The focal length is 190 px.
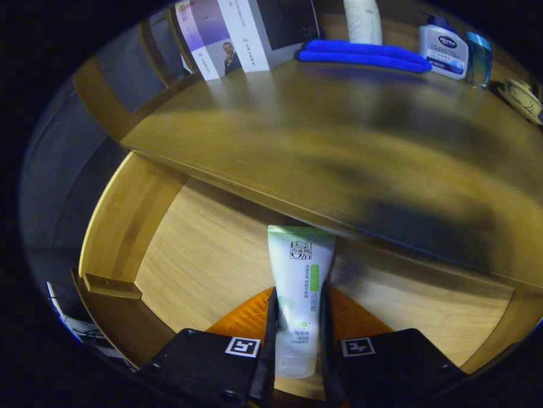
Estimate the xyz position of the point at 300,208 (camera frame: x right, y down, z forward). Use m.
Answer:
(0.010, 0.002, 0.068)

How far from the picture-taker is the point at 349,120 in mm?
85

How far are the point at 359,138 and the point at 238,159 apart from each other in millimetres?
57

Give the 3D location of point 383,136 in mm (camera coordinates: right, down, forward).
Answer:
(50, -37, 74)

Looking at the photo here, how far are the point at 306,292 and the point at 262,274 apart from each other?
71mm

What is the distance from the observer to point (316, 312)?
10.7 centimetres

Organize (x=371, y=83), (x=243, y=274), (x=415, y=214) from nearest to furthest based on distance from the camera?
(x=415, y=214) < (x=371, y=83) < (x=243, y=274)

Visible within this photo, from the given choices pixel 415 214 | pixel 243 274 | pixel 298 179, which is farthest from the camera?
pixel 243 274

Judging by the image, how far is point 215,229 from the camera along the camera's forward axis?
219mm

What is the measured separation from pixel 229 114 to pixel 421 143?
4.61 inches

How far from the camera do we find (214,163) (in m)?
0.093

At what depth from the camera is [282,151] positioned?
8.4 cm

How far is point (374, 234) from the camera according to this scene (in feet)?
0.181

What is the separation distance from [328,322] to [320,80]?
18.1 cm

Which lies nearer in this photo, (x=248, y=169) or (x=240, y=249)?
(x=248, y=169)

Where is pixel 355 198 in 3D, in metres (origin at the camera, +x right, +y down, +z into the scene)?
(0.029, -0.002, 0.063)

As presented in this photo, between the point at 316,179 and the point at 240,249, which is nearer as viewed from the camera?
the point at 316,179

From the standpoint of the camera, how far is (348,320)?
76mm

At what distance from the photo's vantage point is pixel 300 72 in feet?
0.440

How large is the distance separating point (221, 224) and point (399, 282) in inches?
7.82

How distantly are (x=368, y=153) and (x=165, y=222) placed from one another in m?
0.265

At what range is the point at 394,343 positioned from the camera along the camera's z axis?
44mm

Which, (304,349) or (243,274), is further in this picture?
(243,274)
